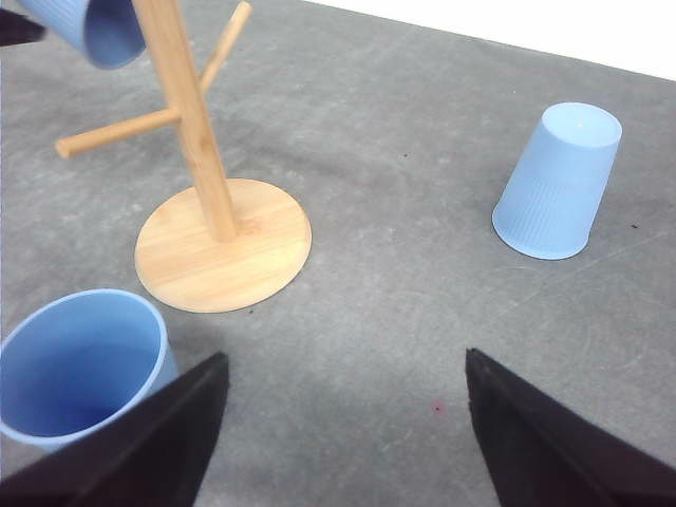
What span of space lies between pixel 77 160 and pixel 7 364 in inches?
13.11

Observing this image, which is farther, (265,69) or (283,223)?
(265,69)

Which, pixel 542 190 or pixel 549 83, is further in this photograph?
pixel 549 83

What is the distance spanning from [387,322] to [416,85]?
35.0 cm

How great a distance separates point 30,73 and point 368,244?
52.3 cm

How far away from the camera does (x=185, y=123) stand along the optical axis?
12.30 inches

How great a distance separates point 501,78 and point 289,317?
1.393 feet

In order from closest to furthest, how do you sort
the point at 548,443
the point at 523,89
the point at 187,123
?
the point at 548,443 → the point at 187,123 → the point at 523,89

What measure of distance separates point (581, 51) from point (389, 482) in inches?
23.41

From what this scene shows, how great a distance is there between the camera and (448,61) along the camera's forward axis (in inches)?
24.80

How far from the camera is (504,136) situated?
0.524 m

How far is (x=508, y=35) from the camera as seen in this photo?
2.160ft

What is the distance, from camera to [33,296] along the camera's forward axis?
389mm

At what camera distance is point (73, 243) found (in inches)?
16.76

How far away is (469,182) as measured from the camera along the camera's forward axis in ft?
1.560

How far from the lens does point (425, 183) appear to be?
1.557 feet

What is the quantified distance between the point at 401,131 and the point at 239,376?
32.4 cm

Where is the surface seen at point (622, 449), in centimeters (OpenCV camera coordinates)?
(4.5, 3.2, 7.8)

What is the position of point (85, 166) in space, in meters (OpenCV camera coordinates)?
(-0.271, -0.089, 0.496)

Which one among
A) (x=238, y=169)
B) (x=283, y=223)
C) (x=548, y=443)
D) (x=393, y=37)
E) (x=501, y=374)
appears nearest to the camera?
(x=548, y=443)

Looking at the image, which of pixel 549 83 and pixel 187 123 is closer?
pixel 187 123

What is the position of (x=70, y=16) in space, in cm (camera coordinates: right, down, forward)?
(-13.8, -11.8, 23.9)

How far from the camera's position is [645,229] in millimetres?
433
